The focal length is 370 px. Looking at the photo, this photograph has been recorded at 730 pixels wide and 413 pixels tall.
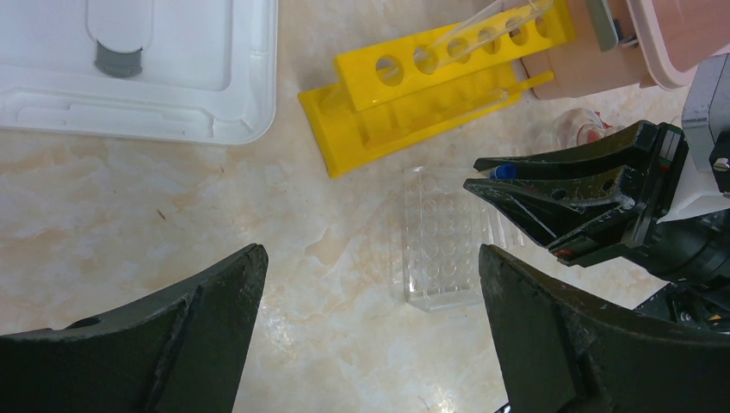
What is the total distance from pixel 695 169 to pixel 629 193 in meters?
0.030

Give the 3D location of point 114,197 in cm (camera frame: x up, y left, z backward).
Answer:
(0.7, 18.5, -26.6)

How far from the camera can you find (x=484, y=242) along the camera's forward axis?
15.74 inches

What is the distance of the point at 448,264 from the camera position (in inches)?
15.02

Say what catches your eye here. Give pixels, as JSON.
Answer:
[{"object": "clear tube rack", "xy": [443, 237]}]

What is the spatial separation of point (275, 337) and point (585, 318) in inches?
11.05

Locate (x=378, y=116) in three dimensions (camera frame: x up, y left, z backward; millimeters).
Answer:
(81, -7, -335)

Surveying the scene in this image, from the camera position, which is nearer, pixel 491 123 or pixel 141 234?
pixel 141 234

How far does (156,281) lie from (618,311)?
0.293 m

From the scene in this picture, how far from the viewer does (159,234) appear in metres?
0.278

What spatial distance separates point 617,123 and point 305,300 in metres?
0.468

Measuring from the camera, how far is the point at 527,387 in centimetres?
10.3

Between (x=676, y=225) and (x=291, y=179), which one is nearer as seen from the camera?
(x=676, y=225)

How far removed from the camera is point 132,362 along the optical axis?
6.7 cm

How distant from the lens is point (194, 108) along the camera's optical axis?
28.0cm

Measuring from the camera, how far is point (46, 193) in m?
0.251

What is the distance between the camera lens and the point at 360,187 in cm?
34.4

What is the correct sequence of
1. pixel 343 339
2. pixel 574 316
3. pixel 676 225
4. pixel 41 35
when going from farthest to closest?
pixel 343 339 → pixel 41 35 → pixel 676 225 → pixel 574 316
